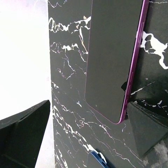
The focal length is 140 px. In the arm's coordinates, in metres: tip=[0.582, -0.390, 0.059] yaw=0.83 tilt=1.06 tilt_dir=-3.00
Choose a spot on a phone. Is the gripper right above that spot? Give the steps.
Phone: at (112, 59)
Spot straight below the gripper: (110, 97)
Gap right in the image: about 0.001 m
Gap up in the image: about 0.045 m
Image right, in the arm's axes = (cos(yaw), sin(yaw)) = (cos(0.83), sin(0.83)) = (0.675, 0.738)
Image up, in the arm's axes = (-sin(yaw), cos(yaw)) = (-0.738, 0.675)
Move = gap right * image right + gap up * image up = 0.001 * (0.675, 0.738) + 0.045 * (-0.738, 0.675) = (-0.033, 0.031) m
Target = tip + move = (0.582, -0.390) + (-0.033, 0.031) = (0.549, -0.359) m
Distance to move = sqrt((-0.033)^2 + 0.031^2) = 0.045 m
Lined up (within 0.02 m)? 0.045 >= 0.02, so no
